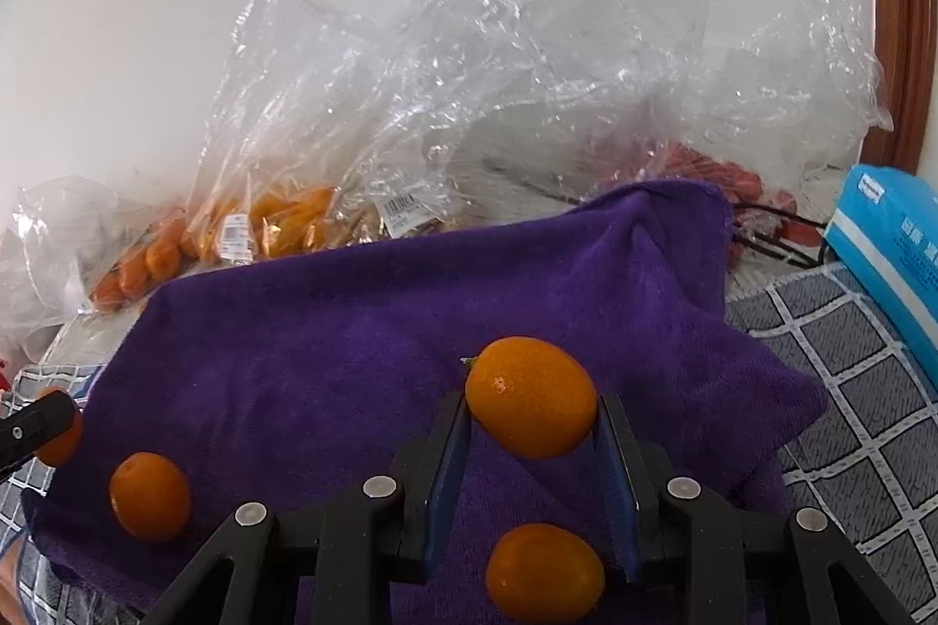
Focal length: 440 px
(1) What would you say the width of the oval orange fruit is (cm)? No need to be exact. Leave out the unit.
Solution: 3
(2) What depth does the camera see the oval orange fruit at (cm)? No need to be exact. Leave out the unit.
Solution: 10
